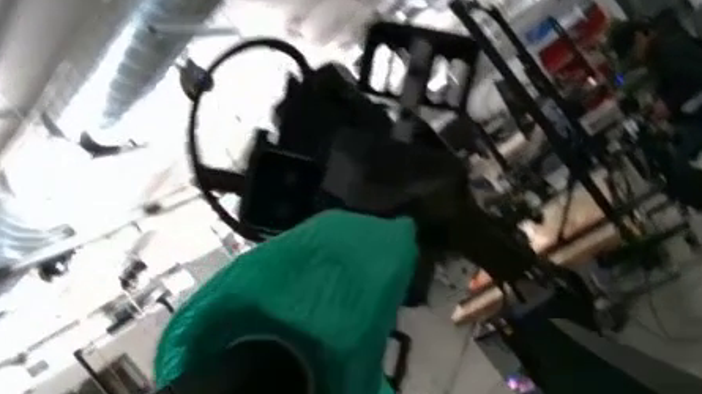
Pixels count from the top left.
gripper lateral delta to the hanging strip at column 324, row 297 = 19mm to the left
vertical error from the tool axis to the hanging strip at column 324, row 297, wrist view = 15mm up
